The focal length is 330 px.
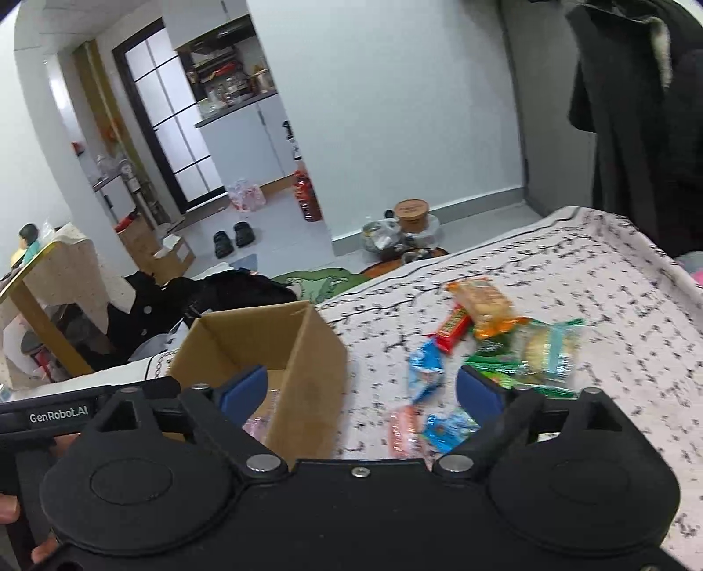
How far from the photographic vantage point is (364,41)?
949mm

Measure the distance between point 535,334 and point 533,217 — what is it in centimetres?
123.2

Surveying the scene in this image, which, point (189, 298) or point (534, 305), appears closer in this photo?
point (534, 305)

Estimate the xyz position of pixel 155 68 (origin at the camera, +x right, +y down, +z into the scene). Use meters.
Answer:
(-1.869, -2.007, 2.016)

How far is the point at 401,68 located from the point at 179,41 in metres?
1.98

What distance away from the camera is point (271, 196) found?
2.37 metres

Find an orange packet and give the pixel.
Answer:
[481, 302]

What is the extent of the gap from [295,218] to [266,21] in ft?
3.87

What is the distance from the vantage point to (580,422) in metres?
0.07

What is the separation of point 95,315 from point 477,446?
139.9cm

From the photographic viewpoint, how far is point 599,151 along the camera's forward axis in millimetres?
353

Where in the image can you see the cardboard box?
(303, 356)

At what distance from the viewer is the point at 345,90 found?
1069 mm

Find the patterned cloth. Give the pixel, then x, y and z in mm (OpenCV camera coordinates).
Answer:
[615,316], at (266, 29, 265)

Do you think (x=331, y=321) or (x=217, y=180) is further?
(x=217, y=180)

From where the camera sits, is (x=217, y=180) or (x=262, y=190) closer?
(x=262, y=190)

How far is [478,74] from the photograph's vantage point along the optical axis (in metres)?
1.04

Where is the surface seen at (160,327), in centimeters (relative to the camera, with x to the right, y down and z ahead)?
(-89.1, 16.9, 125.2)

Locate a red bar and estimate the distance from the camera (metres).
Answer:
[454, 330], 0.317 metres

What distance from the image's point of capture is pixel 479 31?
0.92m

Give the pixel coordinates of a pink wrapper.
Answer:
[259, 424]

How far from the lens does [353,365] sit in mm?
350
